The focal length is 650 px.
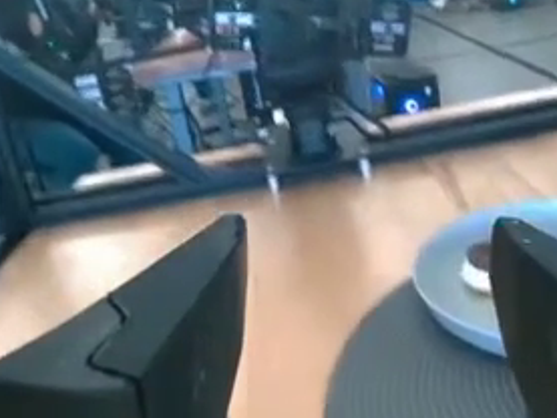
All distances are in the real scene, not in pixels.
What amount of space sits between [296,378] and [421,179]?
323mm

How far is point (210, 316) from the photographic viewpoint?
8.2cm

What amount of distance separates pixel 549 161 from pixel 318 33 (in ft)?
0.897

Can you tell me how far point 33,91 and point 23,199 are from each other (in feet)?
0.416

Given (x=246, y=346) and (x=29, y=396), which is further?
(x=246, y=346)

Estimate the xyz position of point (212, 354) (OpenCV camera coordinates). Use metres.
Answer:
(-0.008, 0.018, 0.084)

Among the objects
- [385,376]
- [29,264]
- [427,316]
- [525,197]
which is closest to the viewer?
[385,376]

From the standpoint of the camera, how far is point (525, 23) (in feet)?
14.415

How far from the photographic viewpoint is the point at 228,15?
56.2 cm

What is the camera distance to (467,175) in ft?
2.150

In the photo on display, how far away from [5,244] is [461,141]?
1.739 ft

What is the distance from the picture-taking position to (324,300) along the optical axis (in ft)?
1.601

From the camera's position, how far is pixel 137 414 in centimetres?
6.3

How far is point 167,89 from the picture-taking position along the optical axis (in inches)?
77.40

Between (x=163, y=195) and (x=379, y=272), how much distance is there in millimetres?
338

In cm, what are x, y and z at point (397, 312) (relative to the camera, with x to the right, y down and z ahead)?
(8.2, 7.0, 45.1)

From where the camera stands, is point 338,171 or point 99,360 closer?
point 99,360

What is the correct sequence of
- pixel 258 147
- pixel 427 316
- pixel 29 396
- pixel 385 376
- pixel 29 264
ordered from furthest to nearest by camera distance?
1. pixel 258 147
2. pixel 29 264
3. pixel 427 316
4. pixel 385 376
5. pixel 29 396

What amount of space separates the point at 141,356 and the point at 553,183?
23.37 inches

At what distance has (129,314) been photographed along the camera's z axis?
0.073m

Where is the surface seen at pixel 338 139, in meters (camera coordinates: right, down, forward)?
(0.072, -0.083, 0.764)

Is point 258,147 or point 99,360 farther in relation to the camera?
point 258,147

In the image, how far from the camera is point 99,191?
31.56 inches
